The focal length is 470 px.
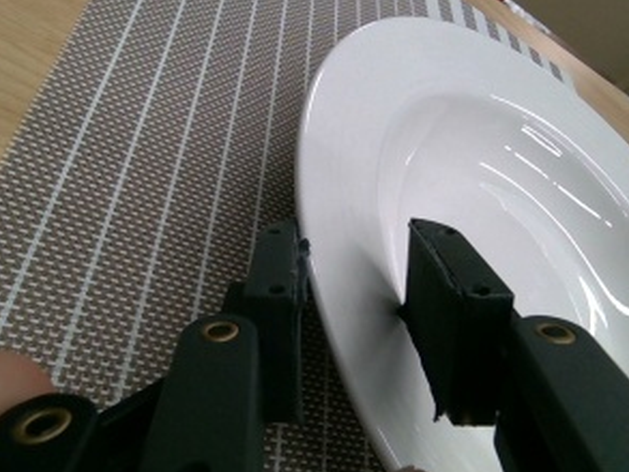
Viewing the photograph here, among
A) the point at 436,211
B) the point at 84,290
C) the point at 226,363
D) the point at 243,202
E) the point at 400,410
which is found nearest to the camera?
the point at 226,363

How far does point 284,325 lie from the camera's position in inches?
2.88

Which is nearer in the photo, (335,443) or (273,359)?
(273,359)

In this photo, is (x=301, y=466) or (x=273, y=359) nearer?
(x=273, y=359)

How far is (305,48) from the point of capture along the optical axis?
189mm

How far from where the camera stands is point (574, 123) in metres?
0.203

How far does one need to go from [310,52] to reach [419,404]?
0.149 meters

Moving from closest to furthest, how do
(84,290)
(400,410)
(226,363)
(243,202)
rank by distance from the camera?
(226,363)
(400,410)
(84,290)
(243,202)

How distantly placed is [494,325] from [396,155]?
0.292 feet

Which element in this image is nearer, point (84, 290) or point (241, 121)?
point (84, 290)

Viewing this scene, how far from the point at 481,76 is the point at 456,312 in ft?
0.461

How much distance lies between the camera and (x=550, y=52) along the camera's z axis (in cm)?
35.7

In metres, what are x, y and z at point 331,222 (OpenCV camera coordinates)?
(0.004, -0.003, 0.096)

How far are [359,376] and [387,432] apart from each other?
0.033ft

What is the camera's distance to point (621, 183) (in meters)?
0.203

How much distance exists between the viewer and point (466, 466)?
0.275 ft

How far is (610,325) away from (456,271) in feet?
0.510

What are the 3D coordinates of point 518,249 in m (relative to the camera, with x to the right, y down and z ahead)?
(0.082, 0.006, 0.188)

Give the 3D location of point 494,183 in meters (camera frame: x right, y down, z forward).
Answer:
(0.075, -0.022, 0.192)

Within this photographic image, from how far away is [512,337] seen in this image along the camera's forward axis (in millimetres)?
69

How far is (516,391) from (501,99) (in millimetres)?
149

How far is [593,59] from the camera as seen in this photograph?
1.778 meters

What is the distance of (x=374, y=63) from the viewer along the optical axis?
0.469ft
